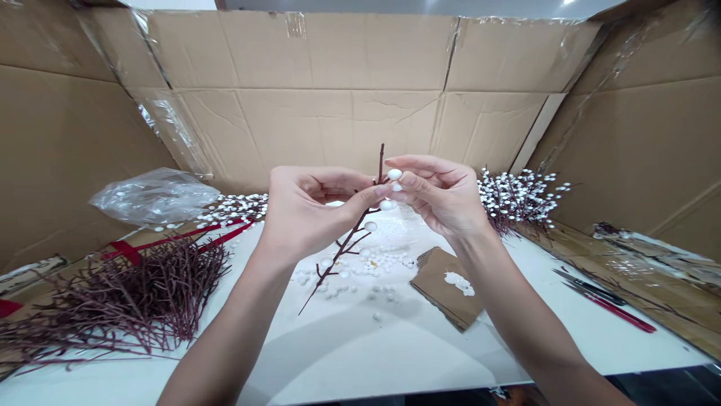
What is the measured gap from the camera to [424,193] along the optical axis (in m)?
0.147

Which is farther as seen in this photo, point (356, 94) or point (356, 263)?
point (356, 94)

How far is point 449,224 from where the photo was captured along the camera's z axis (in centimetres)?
16.0

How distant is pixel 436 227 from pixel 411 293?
0.225 meters

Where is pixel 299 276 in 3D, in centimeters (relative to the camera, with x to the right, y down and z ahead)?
(-13.1, 19.5, 35.1)

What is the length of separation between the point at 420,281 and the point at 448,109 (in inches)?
23.51

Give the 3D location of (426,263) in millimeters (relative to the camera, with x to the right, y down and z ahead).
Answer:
(123, 172, 377)

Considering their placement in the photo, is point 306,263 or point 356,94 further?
point 356,94

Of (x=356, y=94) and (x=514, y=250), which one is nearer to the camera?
(x=514, y=250)

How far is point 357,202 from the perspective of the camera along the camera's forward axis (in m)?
0.126

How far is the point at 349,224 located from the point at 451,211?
8.7cm

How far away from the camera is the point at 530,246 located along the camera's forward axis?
438mm

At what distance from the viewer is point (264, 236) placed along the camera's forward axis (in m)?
0.116

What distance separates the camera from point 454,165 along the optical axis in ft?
0.520

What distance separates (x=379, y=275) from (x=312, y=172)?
32.8cm

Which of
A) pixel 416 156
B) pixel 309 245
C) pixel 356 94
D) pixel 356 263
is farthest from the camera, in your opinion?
pixel 356 94

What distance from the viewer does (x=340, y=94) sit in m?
0.492

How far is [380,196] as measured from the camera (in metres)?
0.141

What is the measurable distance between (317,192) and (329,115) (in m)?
0.501

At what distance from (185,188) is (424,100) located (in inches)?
29.47

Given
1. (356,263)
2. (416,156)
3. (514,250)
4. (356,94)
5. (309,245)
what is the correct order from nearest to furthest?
(309,245)
(416,156)
(356,263)
(514,250)
(356,94)

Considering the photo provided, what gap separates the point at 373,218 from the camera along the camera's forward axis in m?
0.489

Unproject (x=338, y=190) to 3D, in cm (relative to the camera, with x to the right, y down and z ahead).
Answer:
(-2.5, -1.2, 16.3)
